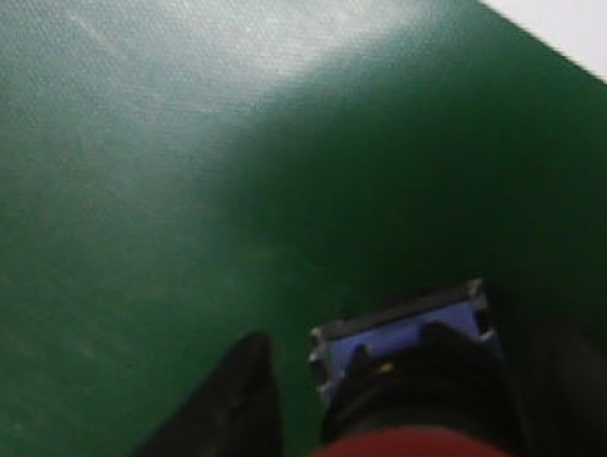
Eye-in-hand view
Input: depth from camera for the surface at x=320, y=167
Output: 15.8cm
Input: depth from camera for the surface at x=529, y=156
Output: 15.6cm
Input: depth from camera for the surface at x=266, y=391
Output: 10.4cm
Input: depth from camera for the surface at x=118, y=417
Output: 16.5cm
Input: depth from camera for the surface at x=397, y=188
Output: 15.8cm
